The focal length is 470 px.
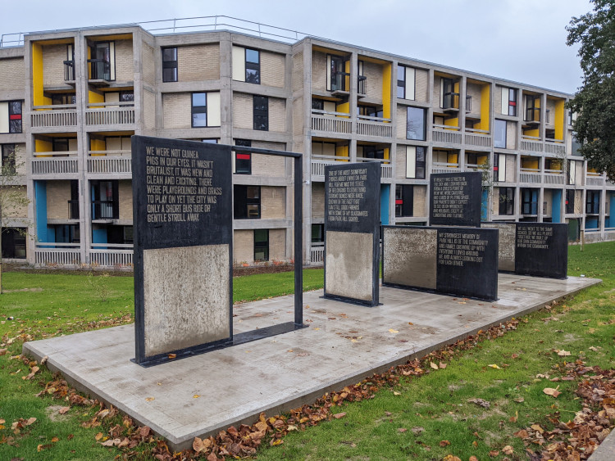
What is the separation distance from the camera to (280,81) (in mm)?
29578

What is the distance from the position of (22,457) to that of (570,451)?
18.9ft

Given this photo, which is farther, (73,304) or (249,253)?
(249,253)

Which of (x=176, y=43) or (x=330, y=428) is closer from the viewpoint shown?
(x=330, y=428)

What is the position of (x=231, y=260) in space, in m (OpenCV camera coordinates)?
(-1.39, 0.56, 8.55)

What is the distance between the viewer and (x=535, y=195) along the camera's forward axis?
4253cm

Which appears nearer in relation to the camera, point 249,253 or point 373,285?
point 373,285

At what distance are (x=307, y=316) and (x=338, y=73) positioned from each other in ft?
75.0

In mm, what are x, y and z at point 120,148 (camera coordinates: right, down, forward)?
(-11526, -5067, 28734)

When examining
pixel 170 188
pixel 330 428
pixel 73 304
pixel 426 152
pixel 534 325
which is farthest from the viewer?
pixel 426 152

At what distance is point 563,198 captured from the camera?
42.7m

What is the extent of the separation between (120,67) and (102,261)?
1161cm

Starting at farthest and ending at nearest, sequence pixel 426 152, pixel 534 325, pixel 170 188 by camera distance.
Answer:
pixel 426 152
pixel 534 325
pixel 170 188

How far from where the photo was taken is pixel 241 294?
15.5 meters

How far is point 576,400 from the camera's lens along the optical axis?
612cm

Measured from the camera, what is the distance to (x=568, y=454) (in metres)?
4.74

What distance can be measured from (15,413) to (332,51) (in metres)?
27.8

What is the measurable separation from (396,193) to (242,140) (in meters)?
11.9

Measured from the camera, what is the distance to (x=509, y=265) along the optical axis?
56.7ft

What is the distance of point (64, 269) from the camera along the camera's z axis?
27203 mm

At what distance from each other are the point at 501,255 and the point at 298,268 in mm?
10703

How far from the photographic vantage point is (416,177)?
34.1 m

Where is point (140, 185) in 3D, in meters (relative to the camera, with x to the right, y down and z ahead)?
(-2.55, -0.69, 7.09)
